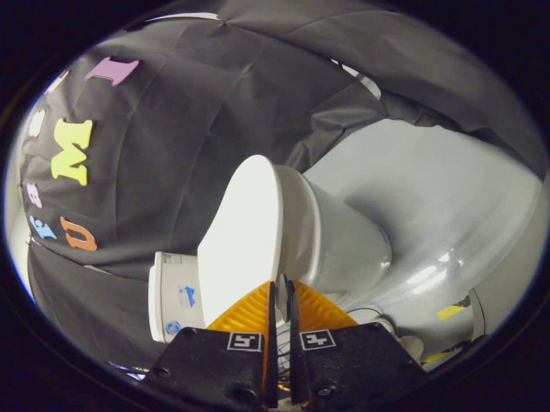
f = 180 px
1. How far is point (349, 118) away from the cistern at (174, 294)?
Between point (349, 118) and the cistern at (174, 294), the distance is 1076 mm.
2. How far is point (176, 165) away from point (419, 239)?
Between point (176, 165) and point (419, 239), the distance is 1090 mm.
3. How far is point (179, 228) away from point (194, 245)?
Between point (179, 228) and point (194, 245), the distance is 227 mm.
4. How far is point (224, 167) away from point (172, 230)?
Between point (224, 167) and point (172, 230), the distance is 604 mm.
